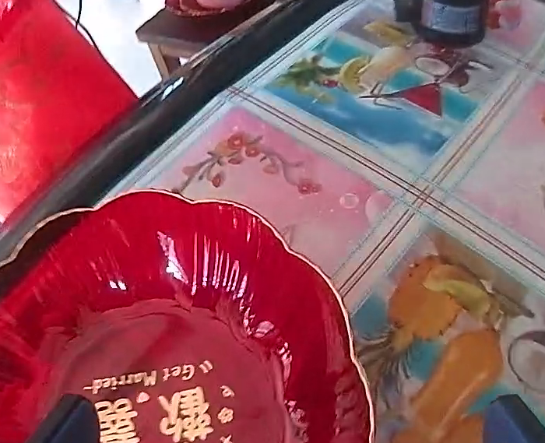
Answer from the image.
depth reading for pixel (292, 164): 27 cm.
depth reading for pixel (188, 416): 20 cm.
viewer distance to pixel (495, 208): 24 cm.
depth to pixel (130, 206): 23 cm.
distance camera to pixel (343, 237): 24 cm.
